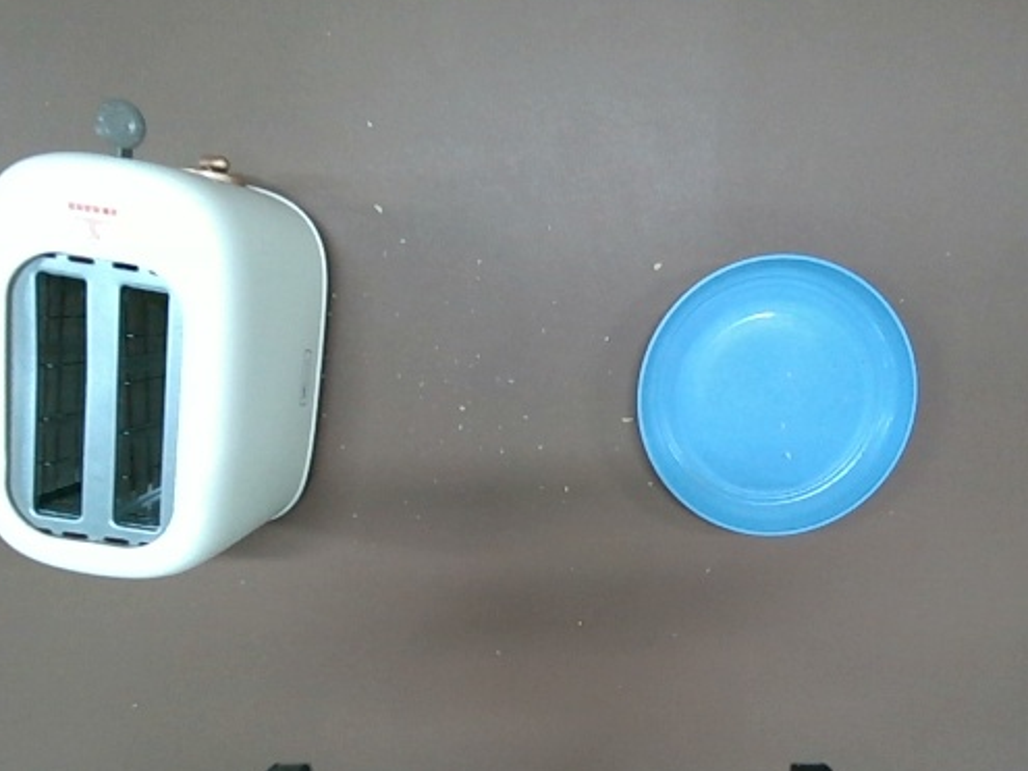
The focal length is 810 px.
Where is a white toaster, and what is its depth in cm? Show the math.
Location: (152, 296)
Endpoints: (123, 577), (159, 167)
Apparent size = sqrt((159 - 123)**2 + (577 - 167)**2) = 412 px
Real size ~ 21.6 cm
Distance from the camera = focal length * real size / apparent size = 810 * 21.6 / 412 = 42.5 cm
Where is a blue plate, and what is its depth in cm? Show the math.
Location: (779, 368)
Endpoints: (676, 496), (877, 294)
Apparent size = sqrt((877 - 676)**2 + (496 - 294)**2) = 285 px
Real size ~ 19.8 cm
Distance from the camera = focal length * real size / apparent size = 810 * 19.8 / 285 = 56.3 cm
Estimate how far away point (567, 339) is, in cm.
57.7
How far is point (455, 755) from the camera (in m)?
0.648
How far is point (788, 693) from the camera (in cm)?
64.3
